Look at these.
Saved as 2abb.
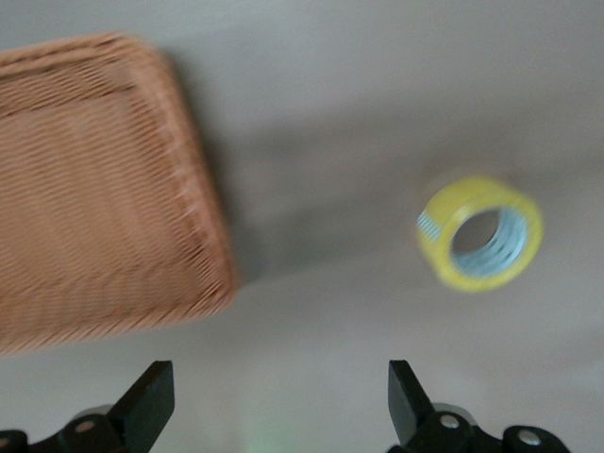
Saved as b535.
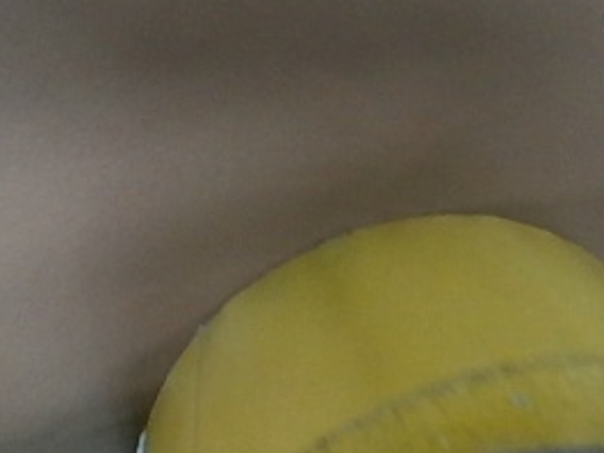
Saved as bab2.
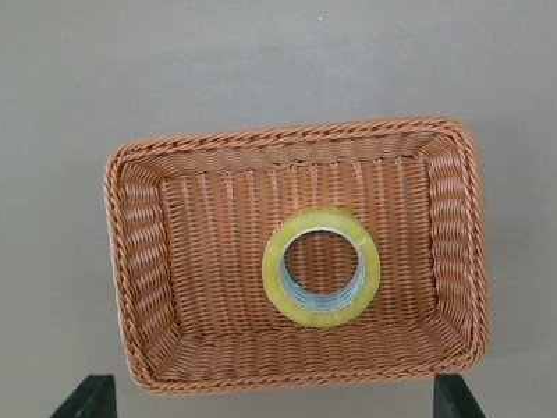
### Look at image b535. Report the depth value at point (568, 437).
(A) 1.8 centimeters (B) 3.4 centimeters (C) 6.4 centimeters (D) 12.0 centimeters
(D)

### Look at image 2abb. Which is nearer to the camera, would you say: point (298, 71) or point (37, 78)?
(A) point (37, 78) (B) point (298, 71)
(A)

